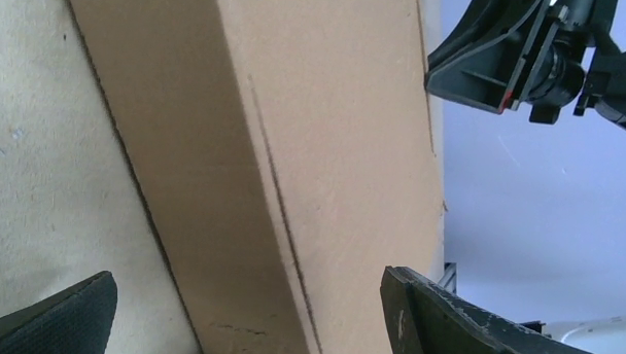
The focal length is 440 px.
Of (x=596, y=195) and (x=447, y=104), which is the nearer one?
(x=596, y=195)

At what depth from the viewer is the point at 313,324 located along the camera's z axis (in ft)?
0.582

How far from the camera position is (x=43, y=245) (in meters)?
0.140

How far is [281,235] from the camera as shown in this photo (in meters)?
0.157

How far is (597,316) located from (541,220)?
16.6 cm

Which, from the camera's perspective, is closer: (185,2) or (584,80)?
(185,2)

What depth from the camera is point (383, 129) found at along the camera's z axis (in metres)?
0.273

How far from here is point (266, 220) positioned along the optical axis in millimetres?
154

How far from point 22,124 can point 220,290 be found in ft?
0.315

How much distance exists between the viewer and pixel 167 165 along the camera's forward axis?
0.531ft

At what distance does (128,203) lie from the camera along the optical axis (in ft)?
0.565

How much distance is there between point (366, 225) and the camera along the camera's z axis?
23.8cm

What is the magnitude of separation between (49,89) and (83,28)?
0.024m

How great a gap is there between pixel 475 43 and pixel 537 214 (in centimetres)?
44.1

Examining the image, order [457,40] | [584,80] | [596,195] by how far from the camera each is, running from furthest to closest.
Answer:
[596,195], [584,80], [457,40]

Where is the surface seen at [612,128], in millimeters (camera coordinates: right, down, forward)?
(431, -70, 675)

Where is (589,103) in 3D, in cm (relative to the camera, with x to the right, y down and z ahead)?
(26.4, -7.0, 44.8)

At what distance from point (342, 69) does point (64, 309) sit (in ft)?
0.518

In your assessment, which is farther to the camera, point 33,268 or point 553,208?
point 553,208

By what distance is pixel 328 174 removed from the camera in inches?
7.71

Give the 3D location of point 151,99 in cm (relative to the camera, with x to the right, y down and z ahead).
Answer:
(-5.6, -2.7, 15.2)

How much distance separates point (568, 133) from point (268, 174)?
0.683 metres

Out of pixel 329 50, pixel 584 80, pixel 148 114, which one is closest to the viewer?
pixel 148 114
